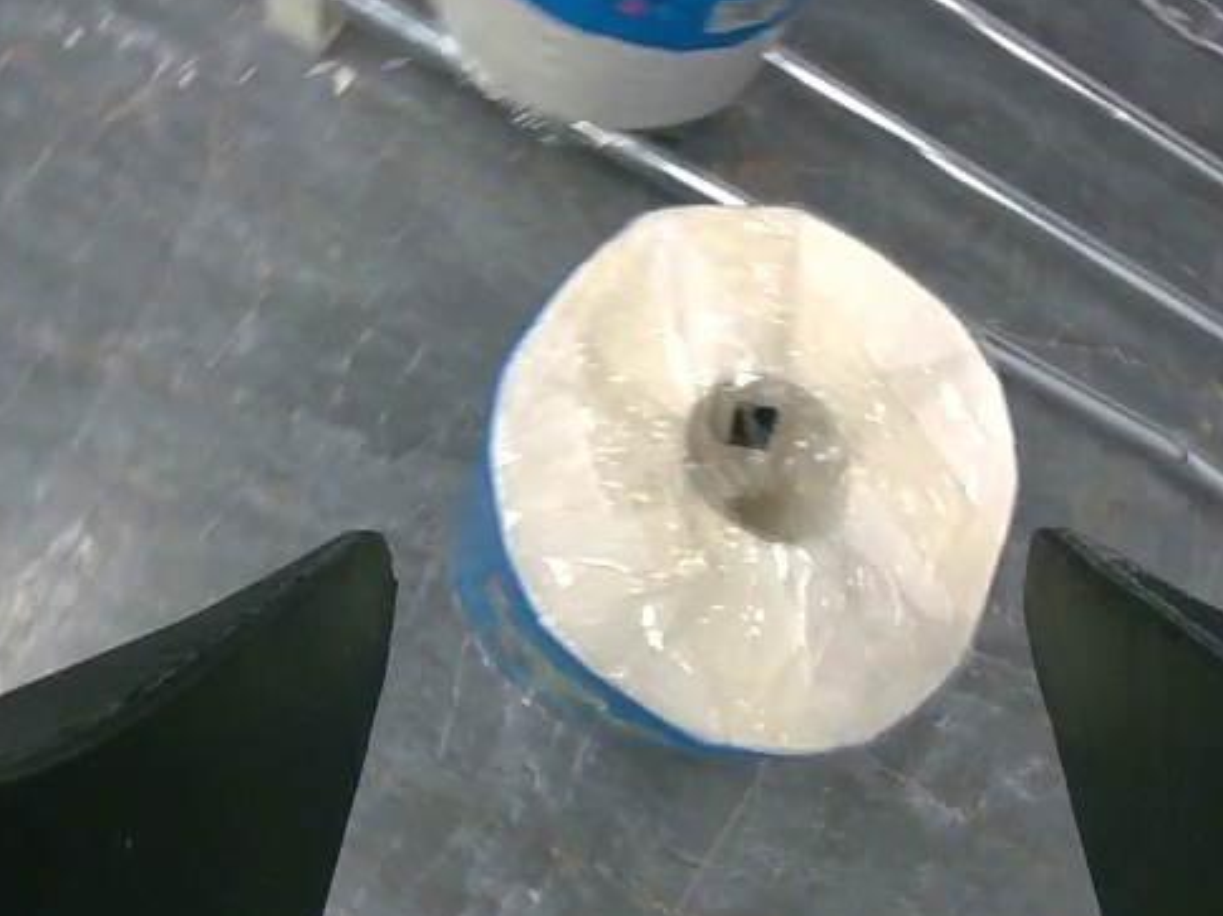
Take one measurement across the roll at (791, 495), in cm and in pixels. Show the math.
Real size ≈ 10.5 cm
Opposite edges: (490, 414), (999, 552)
Size in the image = √((999 − 490)² + (552 − 414)²) = 527 px
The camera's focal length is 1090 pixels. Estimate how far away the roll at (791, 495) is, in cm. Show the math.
Depth = focal length × real size / size in the image = 1090 × 10.5 / 527 = 21.7 cm
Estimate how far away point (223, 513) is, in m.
0.279
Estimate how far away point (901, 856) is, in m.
0.303
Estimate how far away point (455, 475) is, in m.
0.298
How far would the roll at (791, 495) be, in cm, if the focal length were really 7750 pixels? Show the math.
Depth = focal length × real size / size in the image = 7750 × 10.5 / 527 = 154.4 cm
